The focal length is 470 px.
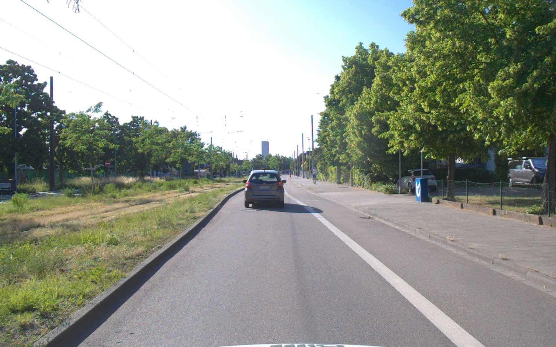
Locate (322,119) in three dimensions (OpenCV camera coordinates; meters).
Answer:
(3.85, -4.66, 44.62)

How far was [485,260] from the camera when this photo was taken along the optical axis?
8125 mm

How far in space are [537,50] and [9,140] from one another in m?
45.9

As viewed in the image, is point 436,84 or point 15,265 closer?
point 15,265

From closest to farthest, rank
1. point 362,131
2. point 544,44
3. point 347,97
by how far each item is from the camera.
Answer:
point 544,44
point 362,131
point 347,97

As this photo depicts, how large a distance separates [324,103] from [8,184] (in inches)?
1208

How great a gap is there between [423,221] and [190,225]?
634 cm

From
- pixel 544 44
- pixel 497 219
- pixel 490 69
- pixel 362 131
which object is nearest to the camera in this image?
pixel 544 44

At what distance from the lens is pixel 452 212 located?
14.9 m

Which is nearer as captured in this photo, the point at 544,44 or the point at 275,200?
the point at 544,44

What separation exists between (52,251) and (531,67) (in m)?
10.8

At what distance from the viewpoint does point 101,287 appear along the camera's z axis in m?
5.57

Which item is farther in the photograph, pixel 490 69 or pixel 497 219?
pixel 497 219

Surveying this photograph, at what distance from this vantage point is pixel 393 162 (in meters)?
29.3

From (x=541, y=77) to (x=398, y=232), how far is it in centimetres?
475

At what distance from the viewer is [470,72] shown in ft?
40.2

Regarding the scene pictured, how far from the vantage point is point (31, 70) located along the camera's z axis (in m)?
48.5

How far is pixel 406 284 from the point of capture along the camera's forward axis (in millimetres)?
6363

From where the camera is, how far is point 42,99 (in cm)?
4768

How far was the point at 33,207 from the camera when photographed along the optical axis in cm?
2009

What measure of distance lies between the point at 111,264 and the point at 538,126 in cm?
1075

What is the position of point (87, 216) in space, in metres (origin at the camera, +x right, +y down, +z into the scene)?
(-6.71, 1.51, 16.09)

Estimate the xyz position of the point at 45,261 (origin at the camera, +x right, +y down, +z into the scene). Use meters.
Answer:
(-3.39, 1.24, 6.68)
